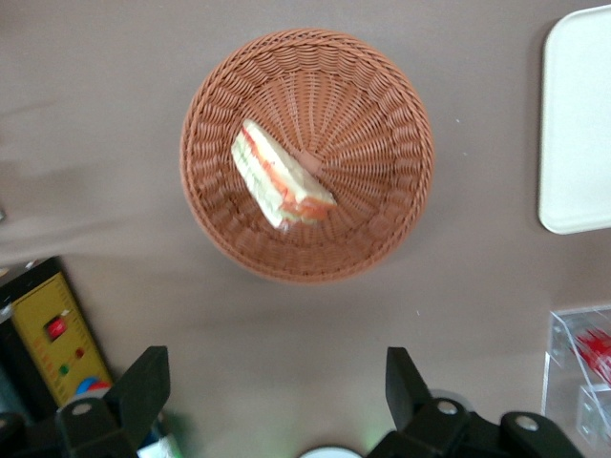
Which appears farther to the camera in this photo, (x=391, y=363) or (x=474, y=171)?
(x=474, y=171)

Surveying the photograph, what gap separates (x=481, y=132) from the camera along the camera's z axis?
1.519ft

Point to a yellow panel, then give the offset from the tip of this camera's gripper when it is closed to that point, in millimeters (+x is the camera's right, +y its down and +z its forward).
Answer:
(52,329), offset (-326, 75, 324)

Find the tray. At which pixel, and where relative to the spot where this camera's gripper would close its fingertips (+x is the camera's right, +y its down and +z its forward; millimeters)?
(578, 134), offset (349, -177, 295)

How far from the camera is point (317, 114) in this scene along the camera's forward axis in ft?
1.47

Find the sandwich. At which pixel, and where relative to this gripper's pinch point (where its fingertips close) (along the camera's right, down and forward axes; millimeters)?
(279,176), offset (-18, -112, 221)

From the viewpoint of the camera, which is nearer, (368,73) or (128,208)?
(368,73)

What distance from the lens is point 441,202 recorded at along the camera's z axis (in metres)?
0.49

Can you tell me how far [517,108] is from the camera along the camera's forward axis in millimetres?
453

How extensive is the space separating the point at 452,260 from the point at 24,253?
0.61 m

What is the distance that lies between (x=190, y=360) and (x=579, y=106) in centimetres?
64.1

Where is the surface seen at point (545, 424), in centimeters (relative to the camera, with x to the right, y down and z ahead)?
(6.0, 4.8, 9.4)

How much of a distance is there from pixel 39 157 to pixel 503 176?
0.61m

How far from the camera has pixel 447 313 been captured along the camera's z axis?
54.9 centimetres

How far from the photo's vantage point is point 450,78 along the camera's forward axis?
443mm

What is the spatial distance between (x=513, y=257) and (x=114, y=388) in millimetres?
533

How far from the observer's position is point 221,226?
0.47 m

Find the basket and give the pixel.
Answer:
(382, 114)

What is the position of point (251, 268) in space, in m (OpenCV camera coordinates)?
(-0.072, 0.044, 0.470)

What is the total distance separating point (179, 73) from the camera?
44.8 centimetres

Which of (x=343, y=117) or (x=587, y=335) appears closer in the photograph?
(x=343, y=117)
